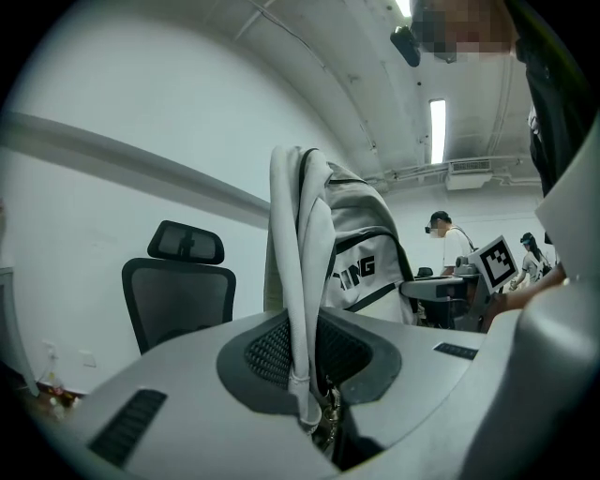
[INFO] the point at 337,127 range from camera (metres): 1.65
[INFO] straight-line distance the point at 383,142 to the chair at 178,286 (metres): 2.82
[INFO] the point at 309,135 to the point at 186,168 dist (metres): 1.26
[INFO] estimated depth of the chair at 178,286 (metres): 0.46
